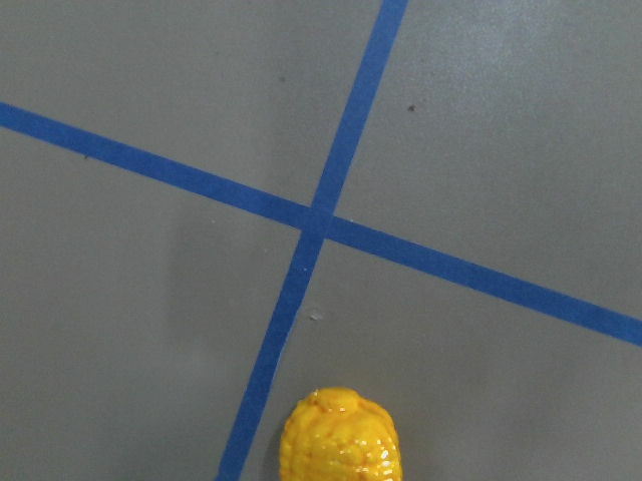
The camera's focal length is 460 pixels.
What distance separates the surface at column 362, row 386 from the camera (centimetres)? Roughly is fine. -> Around 19 cm
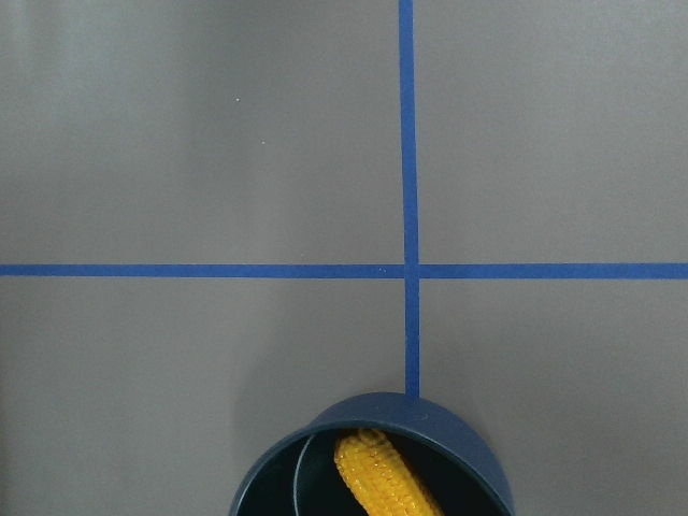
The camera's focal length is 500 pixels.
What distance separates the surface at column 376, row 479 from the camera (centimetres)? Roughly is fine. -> Around 32 cm
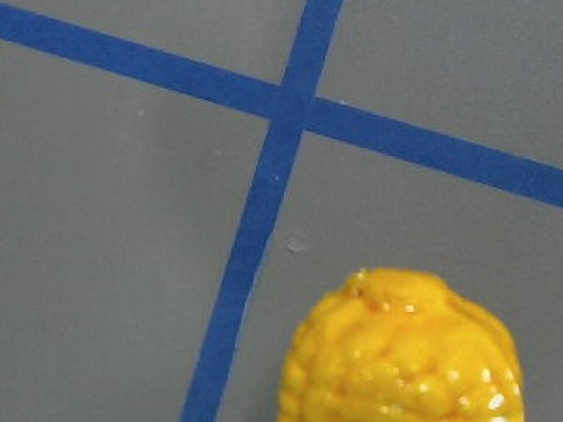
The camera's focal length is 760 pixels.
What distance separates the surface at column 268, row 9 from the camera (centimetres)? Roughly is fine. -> Around 21 cm
